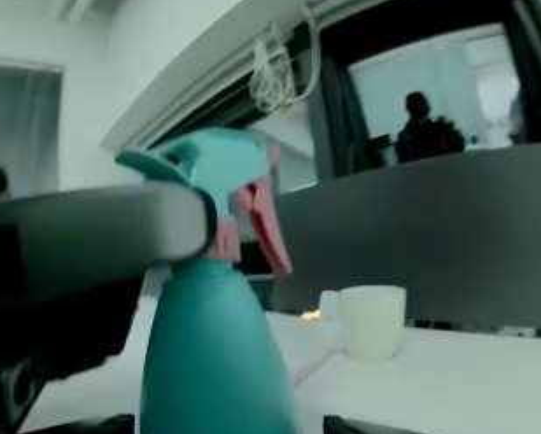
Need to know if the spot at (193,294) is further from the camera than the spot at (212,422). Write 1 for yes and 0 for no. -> 1
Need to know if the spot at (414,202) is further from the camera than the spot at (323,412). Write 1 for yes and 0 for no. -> 1
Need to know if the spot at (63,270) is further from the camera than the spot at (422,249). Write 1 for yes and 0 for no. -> 0
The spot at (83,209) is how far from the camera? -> Its depth is about 5.9 centimetres.
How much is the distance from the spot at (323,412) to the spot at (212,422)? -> Approximately 17.3 centimetres.
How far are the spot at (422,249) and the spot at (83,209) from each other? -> Estimated: 41.3 centimetres.
